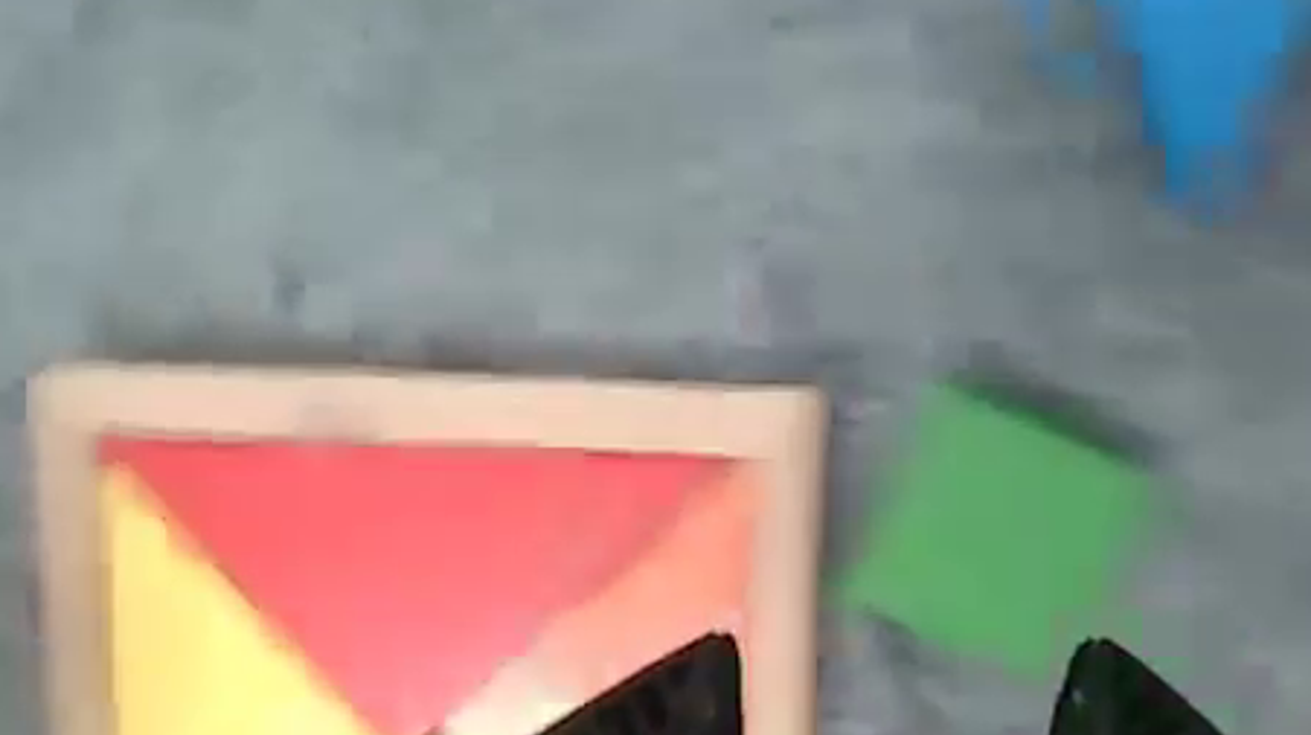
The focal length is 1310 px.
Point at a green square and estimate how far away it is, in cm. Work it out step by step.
Pixel: (1007, 527)
Endpoints: (888, 489), (1111, 587)
Size in the image = √((1111 − 888)² + (587 − 489)²) = 244 px
True size ≈ 3.5 cm
Distance from the camera = focal length × true size / size in the image = 1310 × 3.5 / 244 = 18.8 cm
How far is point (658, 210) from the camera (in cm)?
19.3
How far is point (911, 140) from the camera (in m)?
0.188
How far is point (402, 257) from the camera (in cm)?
19.7
